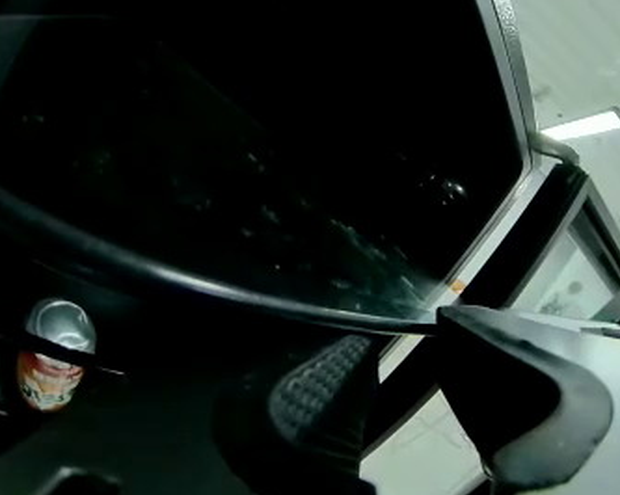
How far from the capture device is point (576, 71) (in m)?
1.30

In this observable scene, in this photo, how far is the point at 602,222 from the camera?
192 mm

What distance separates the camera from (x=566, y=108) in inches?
68.79

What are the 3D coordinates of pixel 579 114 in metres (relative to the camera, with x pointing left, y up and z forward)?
(-2.544, 1.176, 1.646)

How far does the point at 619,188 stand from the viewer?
1.96 metres

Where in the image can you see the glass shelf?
(157, 185)

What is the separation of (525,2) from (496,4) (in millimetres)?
2474

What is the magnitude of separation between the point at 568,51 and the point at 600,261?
2436 millimetres

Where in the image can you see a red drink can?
(49, 387)

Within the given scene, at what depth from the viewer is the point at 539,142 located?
0.20 metres

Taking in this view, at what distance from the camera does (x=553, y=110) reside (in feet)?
6.33

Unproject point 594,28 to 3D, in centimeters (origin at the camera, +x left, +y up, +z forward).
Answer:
(-187.4, 143.3, 85.2)

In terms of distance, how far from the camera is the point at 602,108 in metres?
1.35

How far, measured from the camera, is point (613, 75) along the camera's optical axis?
100.9cm
